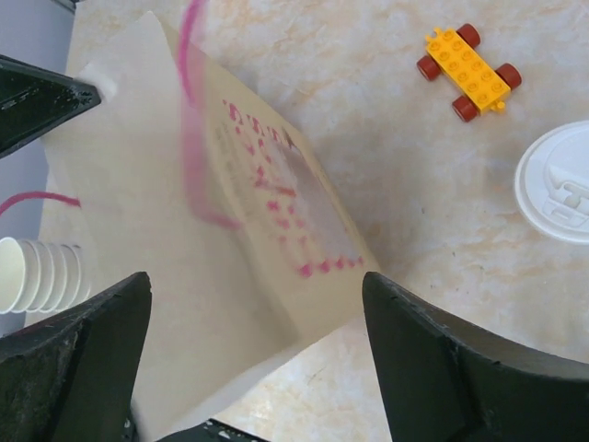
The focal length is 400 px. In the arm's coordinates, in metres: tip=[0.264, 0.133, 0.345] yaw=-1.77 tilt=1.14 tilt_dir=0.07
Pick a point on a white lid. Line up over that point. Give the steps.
White lid: pixel (584, 188)
Going straight down, the gripper lands at: (414, 296)
Gap right in the picture ≈ 0.140 m
Gap up in the picture ≈ 0.070 m
Picture right, in the arm's axes = (cos(yaw), sin(yaw)) = (cos(-1.77), sin(-1.77)) = (-0.198, -0.980)
Picture up, in the arm's axes = (-sin(yaw), cos(yaw)) = (0.980, -0.198)
Move = gap right × picture right + gap up × picture up = 0.140 × (-0.198, -0.980) + 0.070 × (0.980, -0.198) = (0.041, -0.151) m
Target = tip + move = (0.264, 0.133) + (0.041, -0.151) = (0.305, -0.018) m
Length of the move = √(0.041² + (-0.151)²) = 0.156 m
Lined up before the move (within 0.02 m)? 0.156 ≥ 0.02, so no
